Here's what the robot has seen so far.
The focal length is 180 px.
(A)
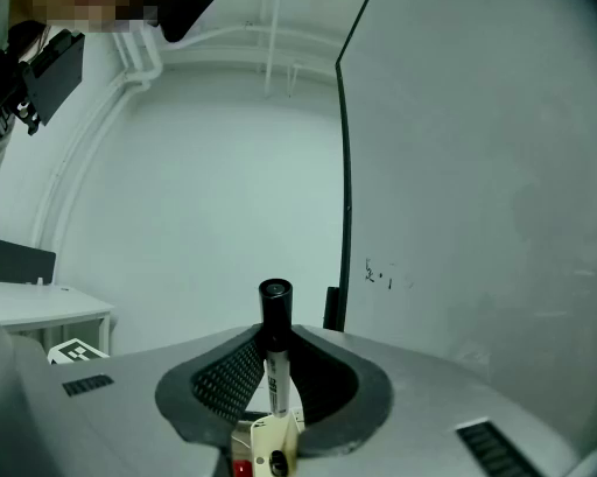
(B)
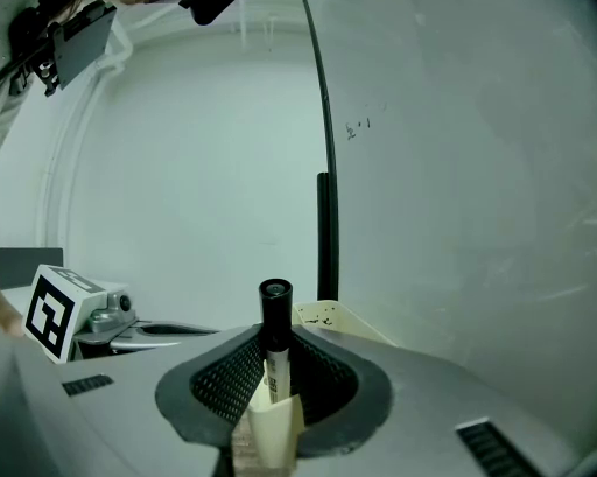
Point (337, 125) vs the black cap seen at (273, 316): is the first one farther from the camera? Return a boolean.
True

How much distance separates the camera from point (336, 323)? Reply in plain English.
Seen from the camera, point (336, 323) lies at a depth of 19.6 centimeters.

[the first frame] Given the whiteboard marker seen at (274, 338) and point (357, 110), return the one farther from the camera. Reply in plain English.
In terms of distance to the camera, between the whiteboard marker seen at (274, 338) and point (357, 110) the larger belongs to point (357, 110).

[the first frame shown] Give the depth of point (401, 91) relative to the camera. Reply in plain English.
As far as I can tell, point (401, 91) is 16.4 centimeters from the camera.

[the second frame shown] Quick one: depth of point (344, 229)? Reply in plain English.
Relative to the camera, point (344, 229) sits at a depth of 20.1 centimeters.

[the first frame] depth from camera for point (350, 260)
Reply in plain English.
The depth of point (350, 260) is 24.2 centimeters.

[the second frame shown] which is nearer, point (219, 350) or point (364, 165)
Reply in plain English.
Between point (219, 350) and point (364, 165), the one more in the foreground is point (219, 350).

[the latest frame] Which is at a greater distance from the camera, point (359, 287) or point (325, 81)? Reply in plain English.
Of point (359, 287) and point (325, 81), the more remote from the camera is point (325, 81).

